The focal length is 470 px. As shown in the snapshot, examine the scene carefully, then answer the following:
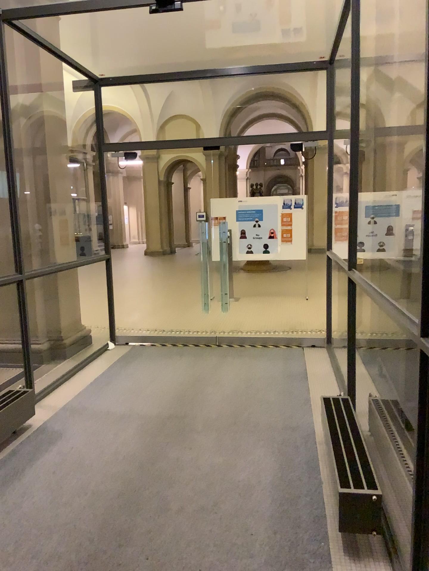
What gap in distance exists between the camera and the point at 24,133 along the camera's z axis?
4.15 meters

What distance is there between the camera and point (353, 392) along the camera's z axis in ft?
9.53

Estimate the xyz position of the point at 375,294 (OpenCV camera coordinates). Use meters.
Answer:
(0.80, 0.08, 2.35)

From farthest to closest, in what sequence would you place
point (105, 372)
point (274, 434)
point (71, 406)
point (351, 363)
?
1. point (105, 372)
2. point (71, 406)
3. point (274, 434)
4. point (351, 363)

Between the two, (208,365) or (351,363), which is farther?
(208,365)

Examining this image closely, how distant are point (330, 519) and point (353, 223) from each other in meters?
2.09

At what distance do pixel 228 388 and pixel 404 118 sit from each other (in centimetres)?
306

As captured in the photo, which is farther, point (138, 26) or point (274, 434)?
point (138, 26)

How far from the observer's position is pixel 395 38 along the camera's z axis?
14.7 feet

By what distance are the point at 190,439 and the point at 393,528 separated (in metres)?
1.45

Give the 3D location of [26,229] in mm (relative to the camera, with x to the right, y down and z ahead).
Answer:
(-1682, -446, 4273)

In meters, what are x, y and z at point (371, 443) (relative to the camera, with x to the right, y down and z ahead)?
(0.99, 1.03, 2.97)

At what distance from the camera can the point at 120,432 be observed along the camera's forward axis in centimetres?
350

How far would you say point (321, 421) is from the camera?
2.96m

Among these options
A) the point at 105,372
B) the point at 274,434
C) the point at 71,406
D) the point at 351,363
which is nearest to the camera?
the point at 351,363

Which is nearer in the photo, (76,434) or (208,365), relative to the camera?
(76,434)

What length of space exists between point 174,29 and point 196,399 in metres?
3.30

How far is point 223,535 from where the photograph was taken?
2.36 meters

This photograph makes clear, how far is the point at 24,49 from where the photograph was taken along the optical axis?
412 cm

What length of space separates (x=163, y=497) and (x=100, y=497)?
36cm

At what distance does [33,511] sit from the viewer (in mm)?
2604

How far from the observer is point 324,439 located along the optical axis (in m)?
2.79

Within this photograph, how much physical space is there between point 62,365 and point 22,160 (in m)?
2.10
